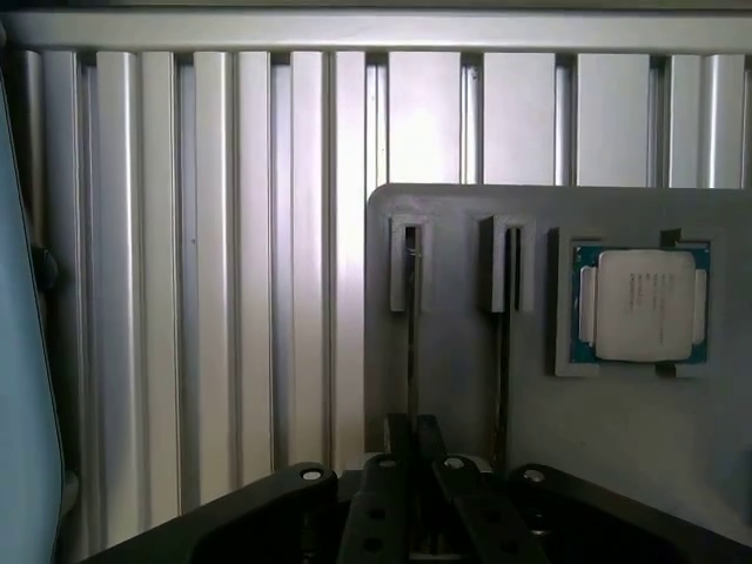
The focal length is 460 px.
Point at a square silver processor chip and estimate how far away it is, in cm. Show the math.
Pixel: (646, 287)
Opposite edges: (642, 360), (647, 249)
Size in pixels = sqrt((647 - 642)^2 + (360 - 249)^2) = 111 px
Actual size: about 4.2 cm
Distance = focal length * actual size / size in pixels = 460 * 4.2 / 111 = 17.4 cm
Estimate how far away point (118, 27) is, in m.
0.190
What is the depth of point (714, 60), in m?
0.194
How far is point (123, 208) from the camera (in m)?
0.193
